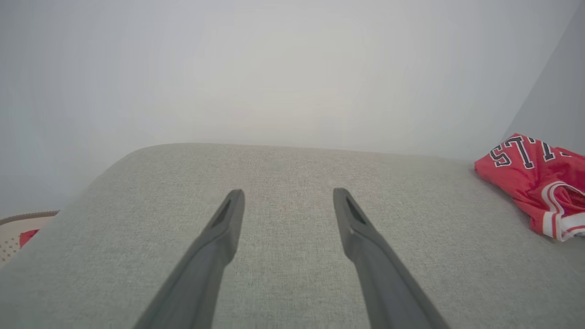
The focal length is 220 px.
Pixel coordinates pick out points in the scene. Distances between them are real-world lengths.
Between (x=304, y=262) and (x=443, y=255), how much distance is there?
0.153m

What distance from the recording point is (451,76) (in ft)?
1.861

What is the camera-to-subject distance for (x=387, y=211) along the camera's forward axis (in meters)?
0.291

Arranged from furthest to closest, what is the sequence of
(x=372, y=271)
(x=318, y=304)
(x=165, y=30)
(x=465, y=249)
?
(x=165, y=30) → (x=465, y=249) → (x=318, y=304) → (x=372, y=271)

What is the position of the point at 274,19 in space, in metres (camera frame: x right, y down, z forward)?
(-0.039, -0.341, 0.489)

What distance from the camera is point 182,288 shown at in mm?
60

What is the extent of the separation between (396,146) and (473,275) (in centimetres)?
50.4

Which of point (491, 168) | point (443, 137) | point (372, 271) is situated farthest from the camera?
point (443, 137)

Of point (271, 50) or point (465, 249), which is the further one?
point (271, 50)

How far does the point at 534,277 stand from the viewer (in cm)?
22.4

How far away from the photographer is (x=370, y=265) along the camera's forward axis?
7.0 cm

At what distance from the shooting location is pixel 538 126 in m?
0.699

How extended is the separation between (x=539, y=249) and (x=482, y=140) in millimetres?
545

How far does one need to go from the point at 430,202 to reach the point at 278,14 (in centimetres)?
48.2

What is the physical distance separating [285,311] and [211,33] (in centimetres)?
56.2

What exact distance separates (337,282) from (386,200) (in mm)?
148

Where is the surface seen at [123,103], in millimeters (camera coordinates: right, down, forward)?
(-440, -185, 572)

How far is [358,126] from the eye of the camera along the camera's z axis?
63.4cm

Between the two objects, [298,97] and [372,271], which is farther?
[298,97]

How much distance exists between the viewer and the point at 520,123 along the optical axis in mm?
691

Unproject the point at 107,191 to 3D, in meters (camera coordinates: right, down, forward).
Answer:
(-0.266, 0.026, 0.314)

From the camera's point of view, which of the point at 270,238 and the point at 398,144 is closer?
the point at 270,238

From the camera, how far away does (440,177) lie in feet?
1.241
